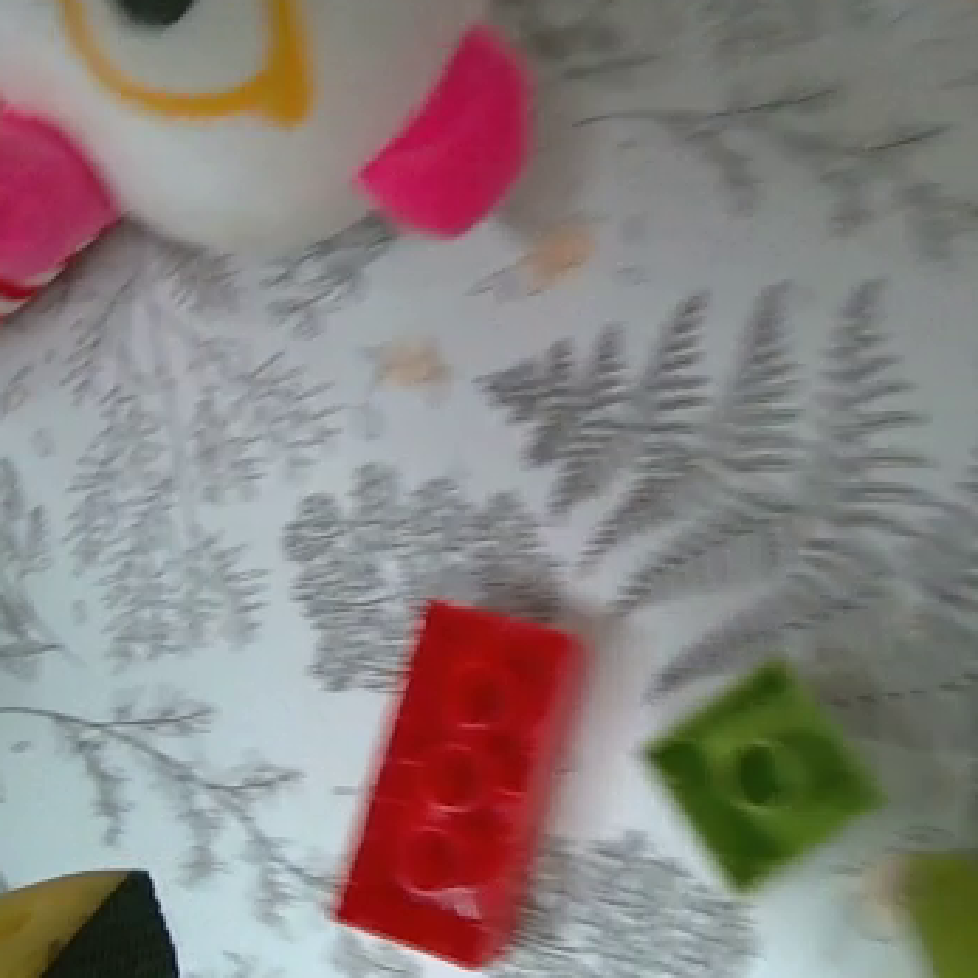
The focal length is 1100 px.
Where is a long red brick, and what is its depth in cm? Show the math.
Position in the image: (463, 782)
Edge pixels: (417, 951), (513, 618)
Apparent size = sqrt((513 - 417)^2 + (951 - 618)^2) = 347 px
Physical size: about 6.4 cm
Depth = focal length * physical size / apparent size = 1100 * 6.4 / 347 = 20.3 cm
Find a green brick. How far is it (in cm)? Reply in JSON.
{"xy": [768, 770], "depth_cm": 19.7}
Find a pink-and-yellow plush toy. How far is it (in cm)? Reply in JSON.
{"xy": [150, 23], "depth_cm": 20.5}
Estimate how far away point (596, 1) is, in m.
0.276
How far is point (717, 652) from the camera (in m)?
0.226
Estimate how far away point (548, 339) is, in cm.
25.4
